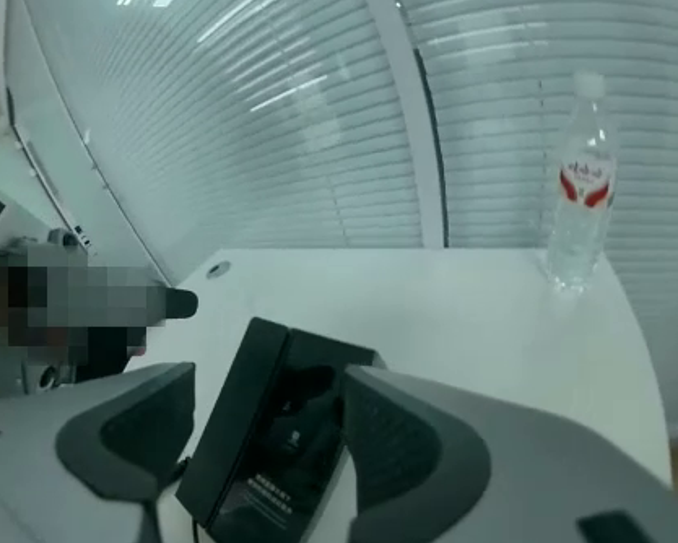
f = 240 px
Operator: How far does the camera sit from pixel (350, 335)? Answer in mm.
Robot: 332 mm
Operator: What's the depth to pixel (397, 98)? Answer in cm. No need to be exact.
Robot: 32 cm
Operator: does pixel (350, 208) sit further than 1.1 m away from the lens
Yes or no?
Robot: no
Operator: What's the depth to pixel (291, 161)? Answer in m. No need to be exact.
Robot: 0.44 m
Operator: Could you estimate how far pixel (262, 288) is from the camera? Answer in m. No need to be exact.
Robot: 0.45 m
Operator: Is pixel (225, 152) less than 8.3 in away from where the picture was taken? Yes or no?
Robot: no
